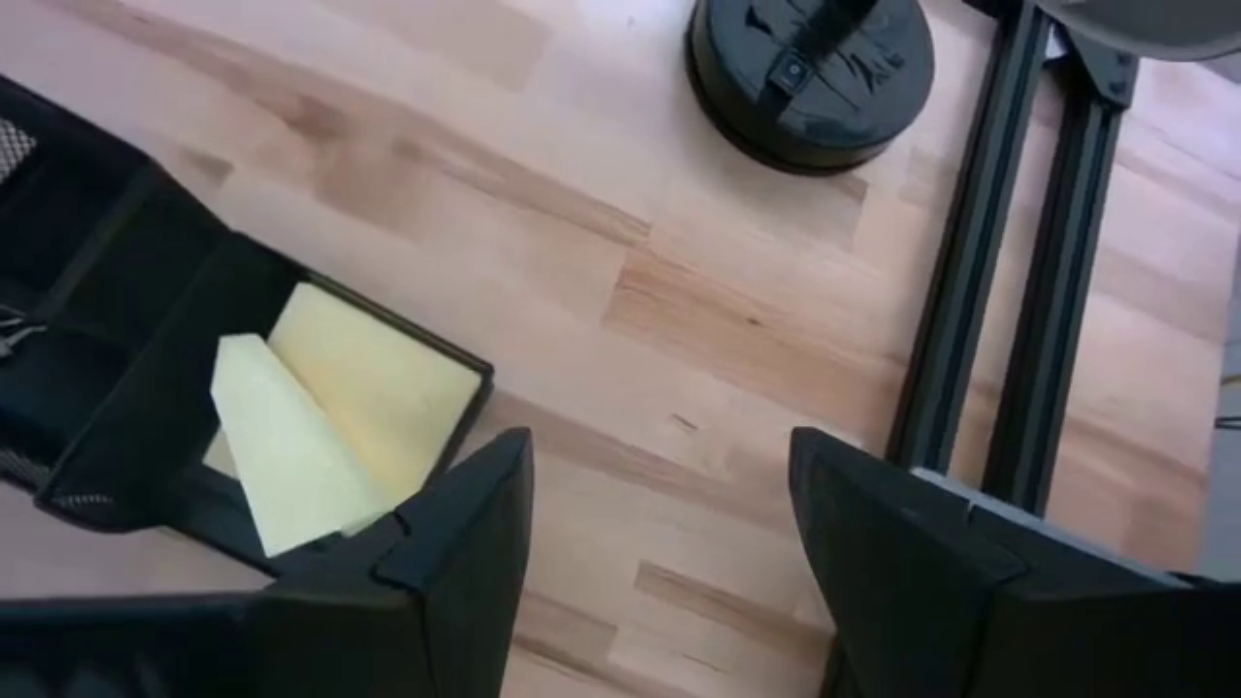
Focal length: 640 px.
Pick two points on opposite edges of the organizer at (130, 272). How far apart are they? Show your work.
Real size ~ 10.5 cm
Edge pixels: (72, 521), (246, 236)
Apparent size = sqrt((246 - 72)**2 + (521 - 236)**2) = 334 px
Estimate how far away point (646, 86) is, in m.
0.318
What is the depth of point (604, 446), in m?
0.280
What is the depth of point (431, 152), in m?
0.289
